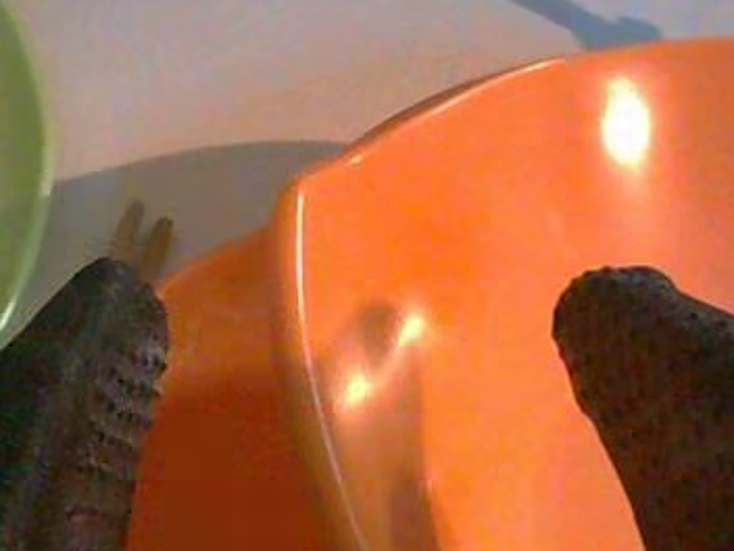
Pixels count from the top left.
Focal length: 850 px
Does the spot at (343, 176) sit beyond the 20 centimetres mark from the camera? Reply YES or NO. NO
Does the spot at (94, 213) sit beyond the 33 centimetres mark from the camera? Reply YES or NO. NO
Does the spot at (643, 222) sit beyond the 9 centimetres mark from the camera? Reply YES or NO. YES
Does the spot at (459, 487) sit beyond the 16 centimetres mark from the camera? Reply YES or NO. NO
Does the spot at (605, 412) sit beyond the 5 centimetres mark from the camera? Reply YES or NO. YES
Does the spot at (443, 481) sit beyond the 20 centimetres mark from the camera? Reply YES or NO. NO
